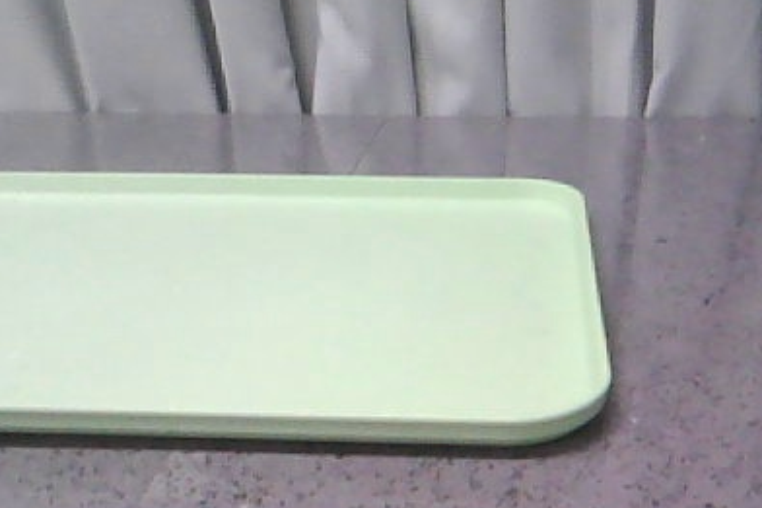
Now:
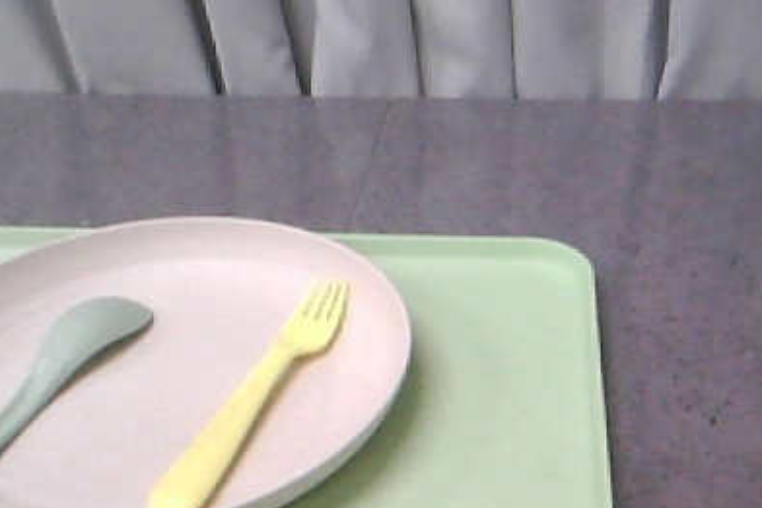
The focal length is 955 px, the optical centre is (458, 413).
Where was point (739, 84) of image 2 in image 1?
[723, 102]
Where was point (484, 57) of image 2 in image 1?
[479, 77]
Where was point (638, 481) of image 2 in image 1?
[631, 339]
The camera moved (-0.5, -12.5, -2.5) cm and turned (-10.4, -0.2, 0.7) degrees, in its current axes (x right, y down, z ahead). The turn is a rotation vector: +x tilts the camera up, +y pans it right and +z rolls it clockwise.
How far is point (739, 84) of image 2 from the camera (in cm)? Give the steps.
Match in image 1: (723, 102)
Lens distortion: small
Without the rotation = (723, 102) rotated by (10.4, 0.2, -0.7) degrees = (743, -108)
Parallax in y = -108 - 84 = -192 px
Pixels from centre = -108 - 413 = -521 px
Depth = (focal length · move down - pixels from centre · move ahead) / parallax = (955 · (-12.5) - (-521) · (-2.5)) / (-192) = (-11937.5 - 1302.5) / (-192) = -13240 / (-192) = 69.0 cm
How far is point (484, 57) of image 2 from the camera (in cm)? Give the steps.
Match in image 1: (479, 77)
Lens distortion: small
Without the rotation = (479, 77) rotated by (10.4, 0.2, -0.7) degrees = (479, -134)
Parallax in y = -134 - 57 = -191 px
Pixels from centre = -134 - 413 = -547 px
Depth = (focal length · move down - pixels from centre · move ahead) / parallax = (955 · (-12.5) - (-547) · (-2.5)) / (-191) = (-11937.5 - 1367.5) / (-191) = -13305 / (-191) = 69.7 cm
